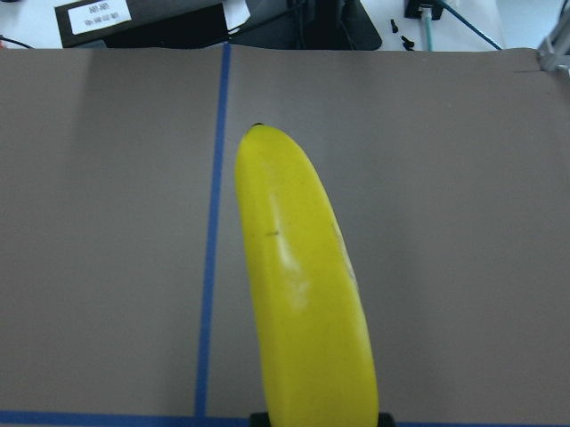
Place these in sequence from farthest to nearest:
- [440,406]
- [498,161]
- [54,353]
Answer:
[498,161]
[54,353]
[440,406]

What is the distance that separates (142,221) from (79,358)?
139 mm

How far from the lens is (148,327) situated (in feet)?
1.25

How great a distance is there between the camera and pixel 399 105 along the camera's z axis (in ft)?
1.53

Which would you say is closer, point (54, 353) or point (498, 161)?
point (54, 353)

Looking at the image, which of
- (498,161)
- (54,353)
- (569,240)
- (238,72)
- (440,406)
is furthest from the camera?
(238,72)

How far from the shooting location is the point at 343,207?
0.42m

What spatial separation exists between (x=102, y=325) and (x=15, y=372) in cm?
8.4

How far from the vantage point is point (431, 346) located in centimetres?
36.8

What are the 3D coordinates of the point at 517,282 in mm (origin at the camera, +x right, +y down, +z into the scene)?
(219, 67, 388)

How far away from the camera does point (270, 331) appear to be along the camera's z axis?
14.0 cm

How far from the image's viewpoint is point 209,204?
0.42 meters

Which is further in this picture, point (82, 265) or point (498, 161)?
point (498, 161)

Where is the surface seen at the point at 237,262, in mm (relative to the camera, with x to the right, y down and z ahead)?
(-47, 50, 401)

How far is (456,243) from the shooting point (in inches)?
15.89

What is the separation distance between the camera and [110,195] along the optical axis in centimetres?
43.1

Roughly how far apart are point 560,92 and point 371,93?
21.6 cm

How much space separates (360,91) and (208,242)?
244 mm

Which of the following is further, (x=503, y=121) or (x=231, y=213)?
(x=503, y=121)

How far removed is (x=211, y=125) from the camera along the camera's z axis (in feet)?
1.51

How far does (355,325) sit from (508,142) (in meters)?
0.40

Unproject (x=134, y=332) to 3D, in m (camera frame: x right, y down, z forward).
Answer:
(-0.138, 0.111, 0.378)

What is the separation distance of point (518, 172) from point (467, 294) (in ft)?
0.49
